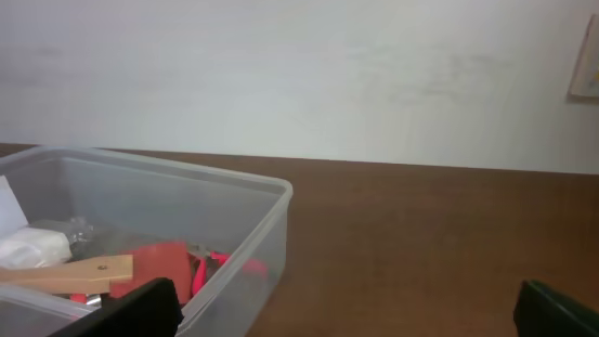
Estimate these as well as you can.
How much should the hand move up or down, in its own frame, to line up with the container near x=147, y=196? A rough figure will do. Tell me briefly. Move the gripper 12 cm down.
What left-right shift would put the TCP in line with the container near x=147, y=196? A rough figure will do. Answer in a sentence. Relative to the jaws, the side-to-side position of the container is 22 cm to the left.
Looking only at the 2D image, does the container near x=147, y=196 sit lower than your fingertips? No.
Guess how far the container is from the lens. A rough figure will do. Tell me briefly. The container sits 40 cm from the camera.
